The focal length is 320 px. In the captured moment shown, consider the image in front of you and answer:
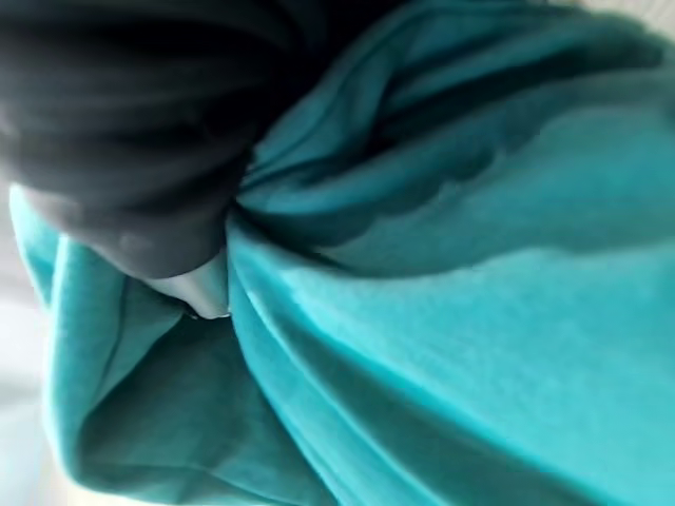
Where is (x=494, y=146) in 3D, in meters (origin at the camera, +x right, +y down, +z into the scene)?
(0.034, -0.024, 0.065)

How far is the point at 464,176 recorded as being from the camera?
0.216 ft

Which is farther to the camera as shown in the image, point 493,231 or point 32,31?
point 493,231

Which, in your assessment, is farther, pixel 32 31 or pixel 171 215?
pixel 171 215

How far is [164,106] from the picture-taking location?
0.180 ft

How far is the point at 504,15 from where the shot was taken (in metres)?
0.064

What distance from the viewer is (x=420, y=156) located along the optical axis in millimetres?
66

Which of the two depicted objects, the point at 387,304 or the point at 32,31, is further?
the point at 387,304

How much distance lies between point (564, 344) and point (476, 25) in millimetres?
65

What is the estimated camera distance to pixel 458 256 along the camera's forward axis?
2.47 inches

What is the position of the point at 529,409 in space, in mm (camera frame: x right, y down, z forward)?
(36, 26, 57)

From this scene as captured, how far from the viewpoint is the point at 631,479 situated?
0.164 feet

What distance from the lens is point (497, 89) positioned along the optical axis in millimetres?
69

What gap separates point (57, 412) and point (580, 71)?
0.467 ft

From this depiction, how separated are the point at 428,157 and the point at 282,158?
0.031 m

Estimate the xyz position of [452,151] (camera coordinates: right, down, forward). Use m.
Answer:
(0.026, -0.024, 0.067)

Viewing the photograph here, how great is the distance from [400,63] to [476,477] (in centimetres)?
8.7

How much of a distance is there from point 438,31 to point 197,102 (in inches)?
2.03

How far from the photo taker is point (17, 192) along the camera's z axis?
7.6 cm

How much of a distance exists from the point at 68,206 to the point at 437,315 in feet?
0.254

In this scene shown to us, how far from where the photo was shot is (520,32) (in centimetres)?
6.4
